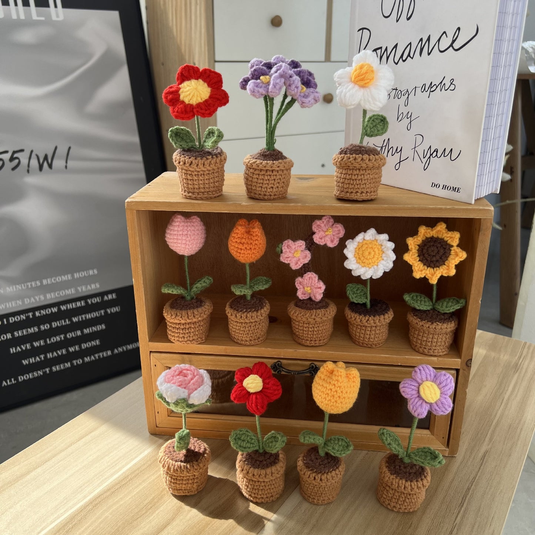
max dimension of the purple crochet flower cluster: 0.055 m
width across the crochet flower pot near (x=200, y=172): 0.039 m
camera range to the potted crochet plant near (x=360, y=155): 0.577 m
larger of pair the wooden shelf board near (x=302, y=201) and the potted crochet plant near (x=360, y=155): The wooden shelf board
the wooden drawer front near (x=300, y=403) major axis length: 0.246 m
